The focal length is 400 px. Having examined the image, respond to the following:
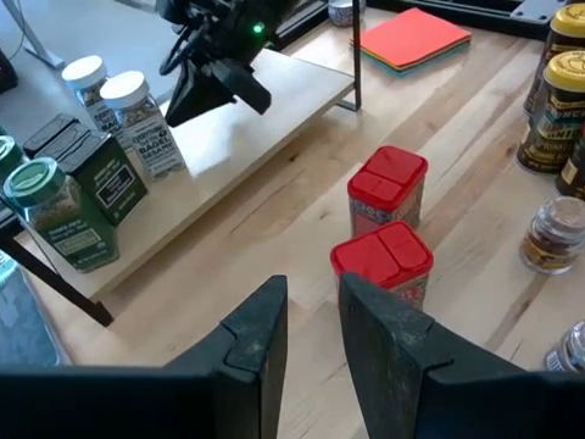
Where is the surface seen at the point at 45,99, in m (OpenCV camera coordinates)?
(-1.621, -0.789, 2.492)

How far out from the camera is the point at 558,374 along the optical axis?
0.036 m

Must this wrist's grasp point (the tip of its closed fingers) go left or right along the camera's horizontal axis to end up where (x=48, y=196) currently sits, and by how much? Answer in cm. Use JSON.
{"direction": "left", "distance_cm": 19.3}

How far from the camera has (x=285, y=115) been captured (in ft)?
1.554

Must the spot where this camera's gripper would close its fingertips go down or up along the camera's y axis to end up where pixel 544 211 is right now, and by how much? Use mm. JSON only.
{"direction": "up", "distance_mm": 26}

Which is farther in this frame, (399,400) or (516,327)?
(516,327)

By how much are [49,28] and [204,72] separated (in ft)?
12.527

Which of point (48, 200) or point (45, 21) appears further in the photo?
point (45, 21)

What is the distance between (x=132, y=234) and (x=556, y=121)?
16.34 inches

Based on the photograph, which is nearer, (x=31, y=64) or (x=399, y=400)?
(x=399, y=400)

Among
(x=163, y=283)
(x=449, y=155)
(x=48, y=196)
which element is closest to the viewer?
(x=48, y=196)

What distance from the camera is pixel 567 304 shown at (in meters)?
0.326

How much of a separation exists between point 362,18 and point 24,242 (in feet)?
2.039

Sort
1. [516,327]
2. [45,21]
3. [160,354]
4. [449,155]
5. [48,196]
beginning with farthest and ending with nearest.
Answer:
[45,21] > [449,155] > [160,354] > [516,327] > [48,196]

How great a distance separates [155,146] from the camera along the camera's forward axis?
410mm

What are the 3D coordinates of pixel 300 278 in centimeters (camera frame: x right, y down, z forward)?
(0.7, 5.7, 37.9)

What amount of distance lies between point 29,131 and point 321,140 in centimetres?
244.0

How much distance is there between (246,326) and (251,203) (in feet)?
1.261

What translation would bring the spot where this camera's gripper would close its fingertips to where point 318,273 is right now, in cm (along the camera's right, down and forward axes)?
(2.0, 3.2, 27.0)

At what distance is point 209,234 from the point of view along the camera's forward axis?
1.417 ft

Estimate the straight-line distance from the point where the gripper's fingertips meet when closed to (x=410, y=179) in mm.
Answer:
245

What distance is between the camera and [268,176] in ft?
1.560

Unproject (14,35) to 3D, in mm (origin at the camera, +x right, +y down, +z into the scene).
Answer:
(-2305, -1519, 3122)

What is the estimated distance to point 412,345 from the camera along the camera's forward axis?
0.214 ft

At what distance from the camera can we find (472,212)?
396mm

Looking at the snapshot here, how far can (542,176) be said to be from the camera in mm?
411

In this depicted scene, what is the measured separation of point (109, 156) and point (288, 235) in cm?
19.2
